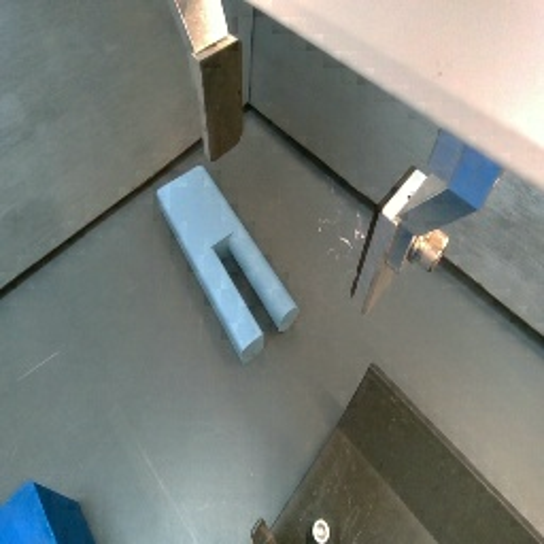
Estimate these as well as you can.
### From where this photo was taken, how far away is the surface at [387, 103] (m)? Reply in plain English.
The surface at [387, 103] appears at a camera distance of 0.307 metres.

### Distance, the surface at [387, 103] to the surface at [226, 385] (m)? Reply in plain English.
The distance from the surface at [387, 103] to the surface at [226, 385] is 0.238 metres.

### Depth estimate for the surface at [86, 421], please. Answer in m. Reply in plain English.
In this image, the depth of the surface at [86, 421] is roughly 0.232 metres.

### Taking depth into account, what's the distance between the surface at [536, 273] and the surface at [213, 419] (m)? Reply in plain English.
The distance separating the surface at [536, 273] and the surface at [213, 419] is roughly 0.254 metres.

### Say the depth of the surface at [213, 419]. Answer in m. Reply in plain English.
The surface at [213, 419] has a depth from the camera of 0.232 metres.

### From this vantage point, how far off is the surface at [324, 111] (m)? Reply in plain English.
From the lens, the surface at [324, 111] is about 0.339 metres away.

### the depth at the surface at [536, 273] (m)? Reply in plain English.
Measured from the camera, the surface at [536, 273] is 0.250 metres away.

